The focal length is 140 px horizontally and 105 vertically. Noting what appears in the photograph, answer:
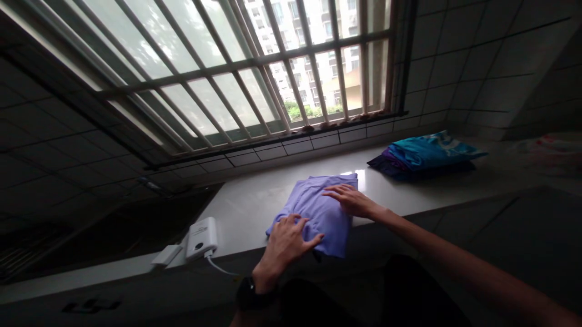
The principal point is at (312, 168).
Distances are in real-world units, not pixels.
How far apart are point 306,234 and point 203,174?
0.711 meters

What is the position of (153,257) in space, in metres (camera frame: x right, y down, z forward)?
(-0.443, 0.329, 0.398)

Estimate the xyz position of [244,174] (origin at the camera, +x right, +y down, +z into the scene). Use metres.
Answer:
(-0.354, 0.047, 0.740)

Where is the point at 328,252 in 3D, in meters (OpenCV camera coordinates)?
(0.037, 0.263, 0.336)

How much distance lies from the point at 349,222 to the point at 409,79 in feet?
2.570

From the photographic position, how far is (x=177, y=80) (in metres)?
0.518

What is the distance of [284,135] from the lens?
70.7cm

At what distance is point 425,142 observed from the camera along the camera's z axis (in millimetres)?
476

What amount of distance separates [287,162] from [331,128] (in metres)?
0.316

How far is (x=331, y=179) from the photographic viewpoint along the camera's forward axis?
21.70 inches

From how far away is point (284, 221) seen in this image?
0.339m

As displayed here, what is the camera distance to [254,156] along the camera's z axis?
0.768 m

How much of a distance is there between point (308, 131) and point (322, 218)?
0.526 m

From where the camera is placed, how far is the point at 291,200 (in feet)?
1.620

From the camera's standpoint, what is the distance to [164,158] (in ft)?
2.326

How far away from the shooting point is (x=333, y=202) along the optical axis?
0.446 metres
